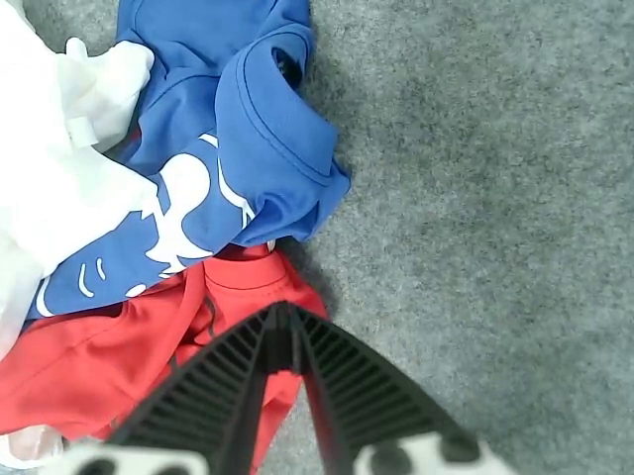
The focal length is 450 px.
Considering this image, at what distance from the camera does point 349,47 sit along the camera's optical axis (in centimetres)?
26.1

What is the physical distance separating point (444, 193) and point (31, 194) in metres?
0.215

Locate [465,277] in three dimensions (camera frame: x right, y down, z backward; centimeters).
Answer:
(8.6, 2.3, -25.9)

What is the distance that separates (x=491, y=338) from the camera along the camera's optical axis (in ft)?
0.849

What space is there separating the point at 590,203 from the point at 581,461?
0.148m

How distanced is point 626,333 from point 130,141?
0.300 metres

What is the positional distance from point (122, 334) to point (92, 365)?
20 millimetres

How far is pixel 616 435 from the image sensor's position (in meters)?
0.254

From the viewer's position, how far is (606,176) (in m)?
0.248

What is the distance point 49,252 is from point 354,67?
19.4cm

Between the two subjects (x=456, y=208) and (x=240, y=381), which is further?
(x=456, y=208)

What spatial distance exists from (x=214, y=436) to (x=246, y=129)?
14.9 cm

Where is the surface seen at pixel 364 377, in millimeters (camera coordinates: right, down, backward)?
(10, 30, -97)

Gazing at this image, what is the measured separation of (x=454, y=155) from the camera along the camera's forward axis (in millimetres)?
256

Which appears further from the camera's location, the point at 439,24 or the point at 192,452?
the point at 439,24

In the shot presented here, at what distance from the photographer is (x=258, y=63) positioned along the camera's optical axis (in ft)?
0.672

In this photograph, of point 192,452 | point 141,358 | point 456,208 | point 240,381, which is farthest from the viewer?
point 456,208

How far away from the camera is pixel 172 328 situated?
239mm

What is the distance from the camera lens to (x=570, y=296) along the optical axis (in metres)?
0.253

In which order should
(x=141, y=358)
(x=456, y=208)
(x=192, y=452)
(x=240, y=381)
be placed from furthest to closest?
(x=456, y=208) → (x=141, y=358) → (x=240, y=381) → (x=192, y=452)

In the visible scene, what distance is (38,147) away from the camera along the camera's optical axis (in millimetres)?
208

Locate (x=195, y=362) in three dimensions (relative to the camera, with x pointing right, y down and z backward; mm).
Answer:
(-27, 28, -102)

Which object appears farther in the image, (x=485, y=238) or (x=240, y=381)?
(x=485, y=238)
